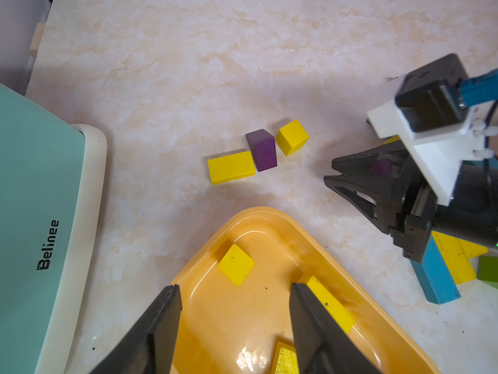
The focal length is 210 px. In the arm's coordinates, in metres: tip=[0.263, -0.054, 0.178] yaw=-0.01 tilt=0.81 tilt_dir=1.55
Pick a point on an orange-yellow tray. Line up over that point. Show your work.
Orange-yellow tray: pixel (234, 322)
Spot straight below the gripper: (232, 274)
Gap right in the picture ≈ 0.001 m
Gap up in the picture ≈ -0.049 m
Picture right, in the arm's axes = (cos(yaw), sin(yaw)) = (cos(-0.01), sin(-0.01)) = (1.000, -0.010)
Picture up, in the arm's axes = (-sin(yaw), cos(yaw)) = (0.010, 1.000)
Move = gap right × picture right + gap up × picture up = 0.001 × (1.000, -0.010) + (-0.049) × (0.010, 1.000) = (0.001, -0.049) m
Target = tip + move = (0.263, -0.054) + (0.001, -0.049) = (0.264, -0.103) m
Length of the move = √(0.001² + (-0.049)²) = 0.049 m
Lined up to begin with (within 0.02 m)? 0.049 ≥ 0.02, so no
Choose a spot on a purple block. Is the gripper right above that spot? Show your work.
Purple block: pixel (260, 141)
Spot straight below the gripper: (232, 274)
Gap right in the picture ≈ 0.037 m
Gap up in the picture ≈ 0.150 m
Picture right, in the arm's axes = (cos(yaw), sin(yaw)) = (cos(-0.01), sin(-0.01)) = (1.000, -0.010)
Picture up, in the arm's axes = (-sin(yaw), cos(yaw)) = (0.010, 1.000)
Move = gap right × picture right + gap up × picture up = 0.037 × (1.000, -0.010) + 0.150 × (0.010, 1.000) = (0.038, 0.150) m
Target = tip + move = (0.263, -0.054) + (0.038, 0.150) = (0.301, 0.096) m
Length of the move = √(0.038² + 0.150²) = 0.155 m
Lined up (within 0.02 m)? 0.155 ≥ 0.02, so no
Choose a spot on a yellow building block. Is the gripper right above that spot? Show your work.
Yellow building block: pixel (292, 136)
Spot straight below the gripper: (232, 274)
Gap right in the picture ≈ 0.079 m
Gap up in the picture ≈ 0.156 m
Picture right, in the arm's axes = (cos(yaw), sin(yaw)) = (cos(-0.01), sin(-0.01)) = (1.000, -0.010)
Picture up, in the arm's axes = (-sin(yaw), cos(yaw)) = (0.010, 1.000)
Move = gap right × picture right + gap up × picture up = 0.079 × (1.000, -0.010) + 0.156 × (0.010, 1.000) = (0.081, 0.155) m
Target = tip + move = (0.263, -0.054) + (0.081, 0.155) = (0.344, 0.101) m
Length of the move = √(0.081² + 0.155²) = 0.175 m
Lined up (within 0.02 m)? 0.175 ≥ 0.02, so no
